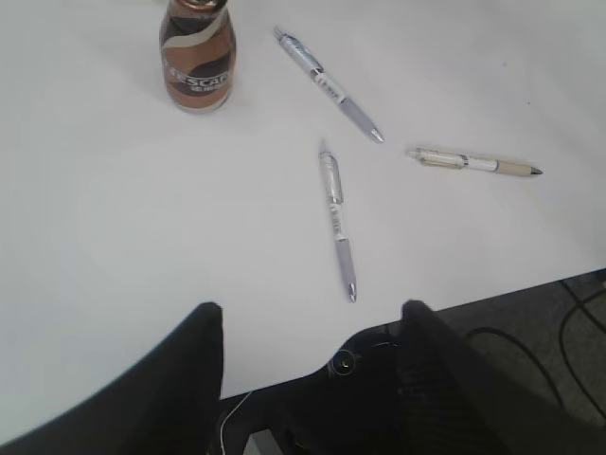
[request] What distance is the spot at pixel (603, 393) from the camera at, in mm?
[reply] 1394
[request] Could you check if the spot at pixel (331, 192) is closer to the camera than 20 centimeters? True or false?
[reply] False.
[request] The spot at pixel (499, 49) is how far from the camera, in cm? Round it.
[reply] 51
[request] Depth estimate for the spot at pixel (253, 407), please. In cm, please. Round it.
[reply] 98
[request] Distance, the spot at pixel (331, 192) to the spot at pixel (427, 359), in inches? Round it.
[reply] 13
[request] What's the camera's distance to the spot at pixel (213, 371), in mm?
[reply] 108
